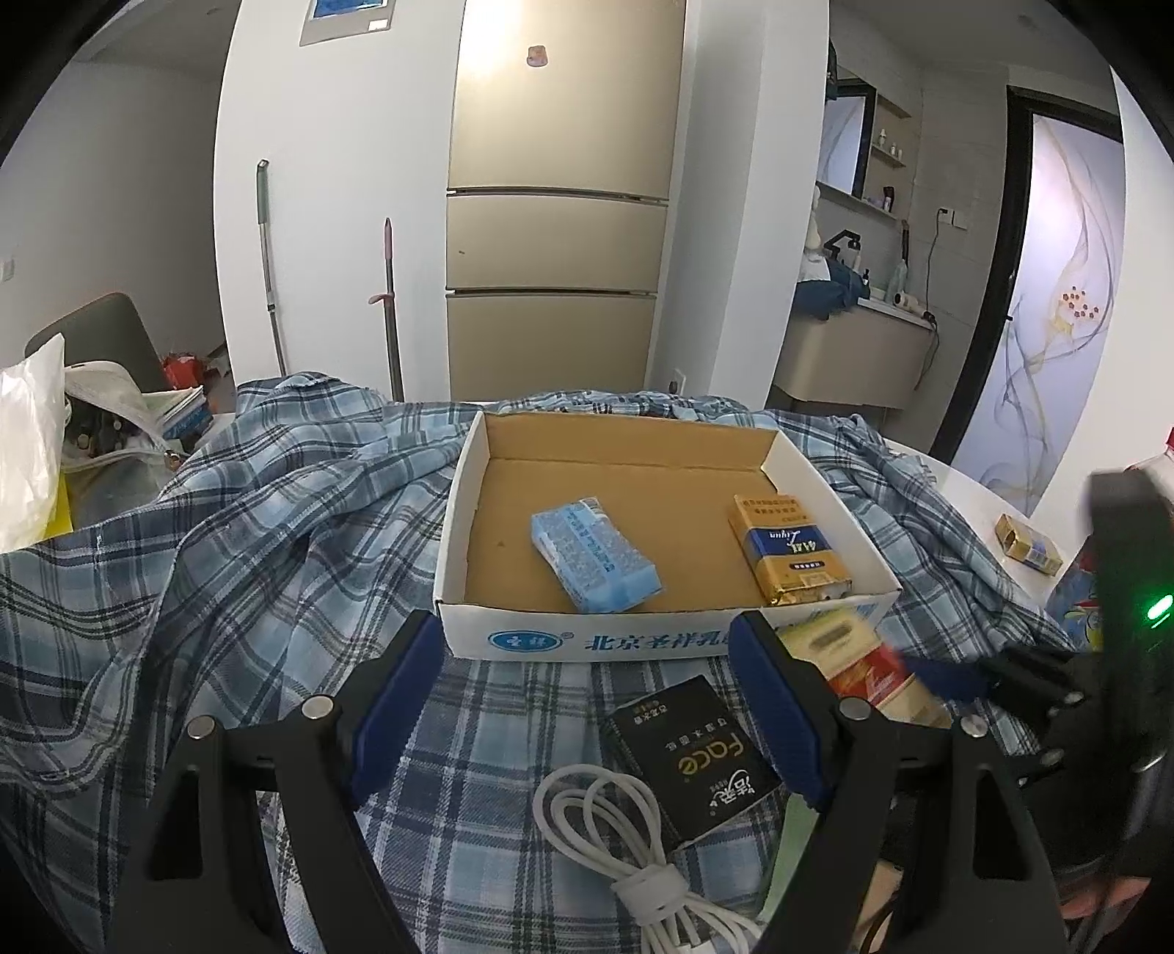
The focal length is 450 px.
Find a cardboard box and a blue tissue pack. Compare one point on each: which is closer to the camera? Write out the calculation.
Cardboard box: pixel (666, 481), depth ~ 33.5 cm
Blue tissue pack: pixel (601, 571), depth ~ 21.7 cm
Depths: 21.7 < 33.5
Closer: blue tissue pack
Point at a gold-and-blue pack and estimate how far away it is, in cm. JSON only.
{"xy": [792, 561], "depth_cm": 25.0}
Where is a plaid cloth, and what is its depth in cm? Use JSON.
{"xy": [287, 551], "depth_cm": 21.5}
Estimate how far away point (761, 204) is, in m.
1.016
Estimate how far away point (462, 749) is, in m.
0.163
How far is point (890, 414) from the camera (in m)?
1.854
